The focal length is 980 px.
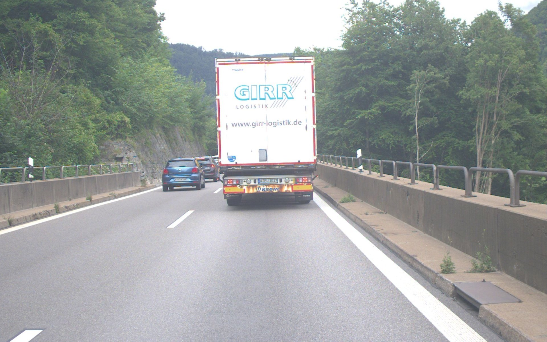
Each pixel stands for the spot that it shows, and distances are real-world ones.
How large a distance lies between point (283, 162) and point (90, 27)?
1258 inches

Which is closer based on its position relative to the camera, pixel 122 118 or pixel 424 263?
pixel 424 263

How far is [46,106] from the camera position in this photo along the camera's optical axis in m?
43.7

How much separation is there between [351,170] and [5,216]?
1356cm

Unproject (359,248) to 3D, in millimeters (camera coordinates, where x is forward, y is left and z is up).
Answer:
(15314, -1380, -1260)

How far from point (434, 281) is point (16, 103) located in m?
31.7

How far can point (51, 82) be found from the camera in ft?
157

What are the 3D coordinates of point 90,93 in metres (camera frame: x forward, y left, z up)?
(54.55, 10.14, 4.14)

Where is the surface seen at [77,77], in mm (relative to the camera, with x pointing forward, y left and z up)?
(52493, 10448, 4835)

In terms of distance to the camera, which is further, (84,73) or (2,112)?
(84,73)

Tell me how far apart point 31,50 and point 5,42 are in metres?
1.79

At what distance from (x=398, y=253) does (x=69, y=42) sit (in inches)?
1608

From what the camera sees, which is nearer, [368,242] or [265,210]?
[368,242]

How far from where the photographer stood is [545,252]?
363 inches

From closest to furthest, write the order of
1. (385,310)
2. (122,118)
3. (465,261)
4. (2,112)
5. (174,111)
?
(385,310) → (465,261) → (2,112) → (122,118) → (174,111)

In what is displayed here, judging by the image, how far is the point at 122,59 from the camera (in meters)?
59.5

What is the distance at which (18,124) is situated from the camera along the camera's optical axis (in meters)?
39.2

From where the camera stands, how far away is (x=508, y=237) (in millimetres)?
10520

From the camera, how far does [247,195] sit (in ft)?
88.5

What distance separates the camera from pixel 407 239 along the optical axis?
49.4 ft

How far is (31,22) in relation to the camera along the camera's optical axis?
5165cm

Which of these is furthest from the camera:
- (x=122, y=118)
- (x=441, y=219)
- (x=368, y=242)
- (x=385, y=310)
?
(x=122, y=118)

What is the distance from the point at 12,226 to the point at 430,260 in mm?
11478
